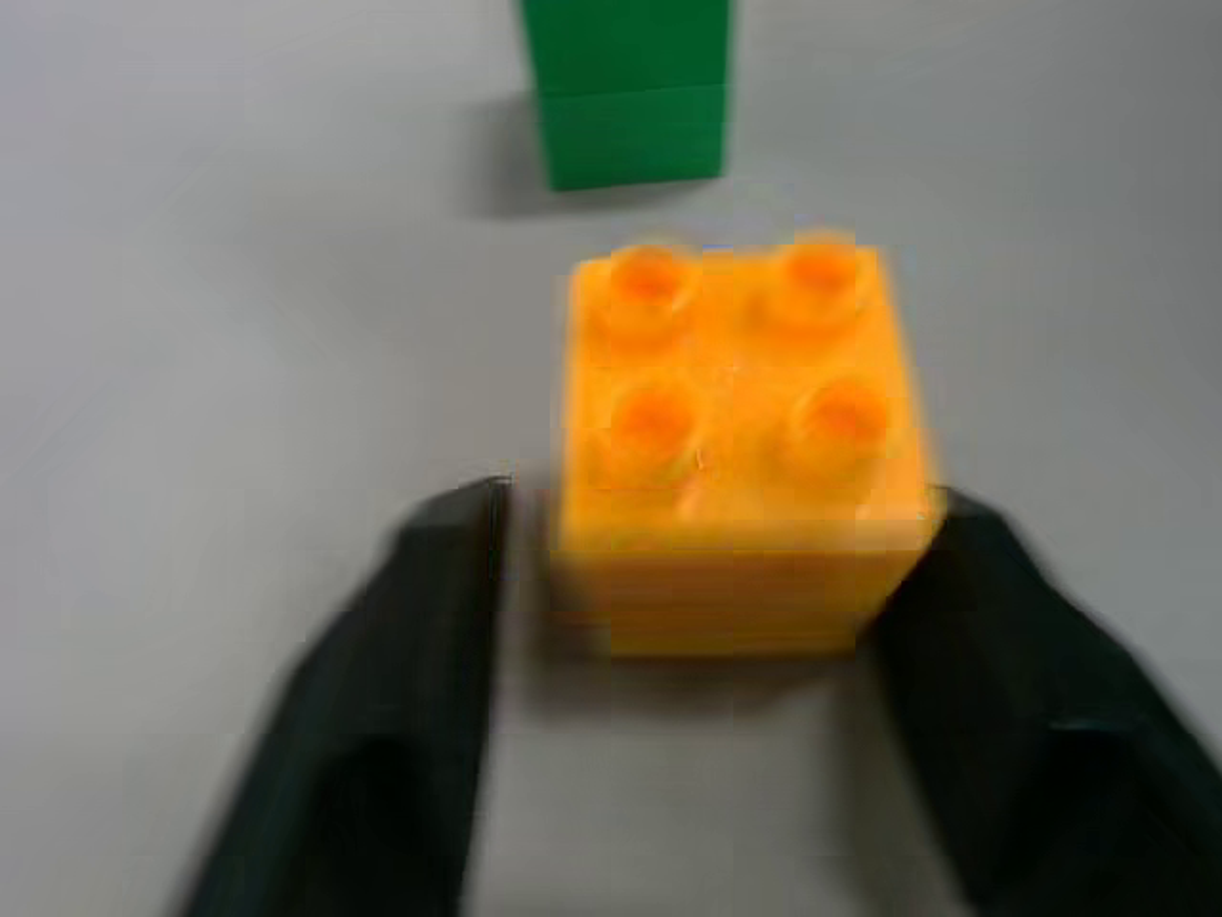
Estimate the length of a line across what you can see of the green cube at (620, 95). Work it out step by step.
Physical size ≈ 3.1 cm
Opposite edges: (537, 95), (728, 95)
Size in pixels = 728 - 537 = 191 px
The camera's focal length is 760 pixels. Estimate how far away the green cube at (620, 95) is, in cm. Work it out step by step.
Distance from the camera = focal length · physical size / size in pixels = 760 · 3.1 / 191 = 12.3 cm
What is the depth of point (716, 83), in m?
0.122
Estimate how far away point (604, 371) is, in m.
0.077
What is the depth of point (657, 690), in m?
0.093
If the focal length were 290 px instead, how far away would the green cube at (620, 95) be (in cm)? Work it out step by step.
Distance from the camera = focal length · physical size / size in pixels = 290 · 3.1 / 191 = 4.7 cm
